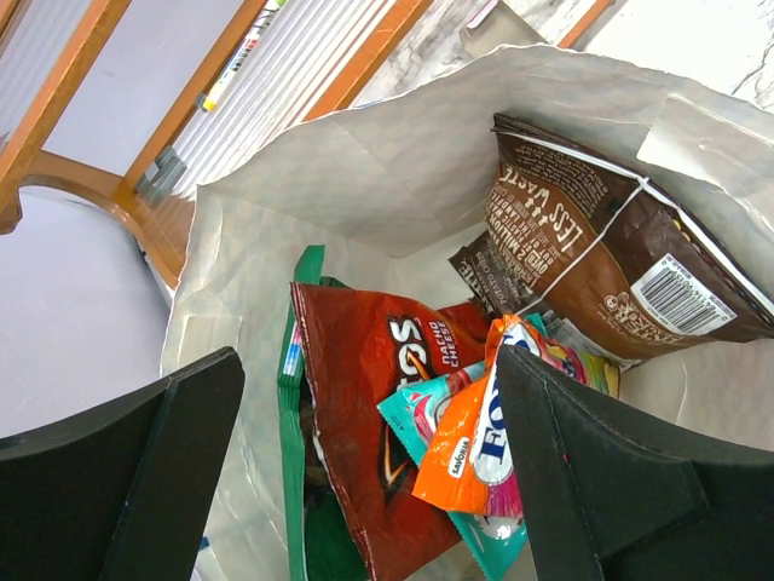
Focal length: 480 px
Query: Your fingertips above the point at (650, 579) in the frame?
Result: yes
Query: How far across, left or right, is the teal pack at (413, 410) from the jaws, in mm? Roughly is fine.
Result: right 22 millimeters
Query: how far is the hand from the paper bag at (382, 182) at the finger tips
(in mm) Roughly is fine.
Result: around 160 millimeters
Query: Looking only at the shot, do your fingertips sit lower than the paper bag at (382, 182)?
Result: yes
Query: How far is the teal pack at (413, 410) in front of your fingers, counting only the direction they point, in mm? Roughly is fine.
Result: around 58 millimeters
